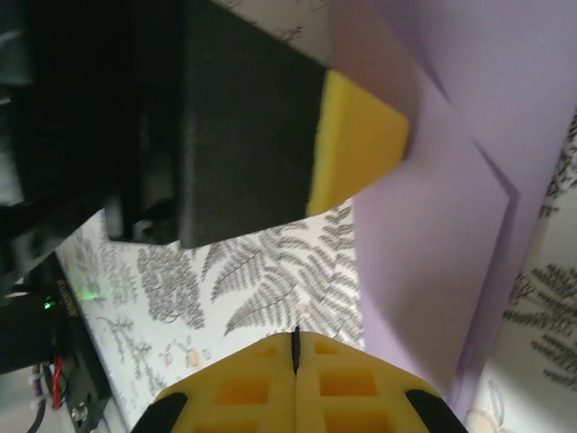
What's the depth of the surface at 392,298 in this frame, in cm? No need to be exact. 12 centimetres
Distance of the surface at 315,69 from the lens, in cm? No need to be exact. 8 centimetres
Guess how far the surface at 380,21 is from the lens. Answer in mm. 116 millimetres
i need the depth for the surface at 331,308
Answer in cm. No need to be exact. 13 centimetres
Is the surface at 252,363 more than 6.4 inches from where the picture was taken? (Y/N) N
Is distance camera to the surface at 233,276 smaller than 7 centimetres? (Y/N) N
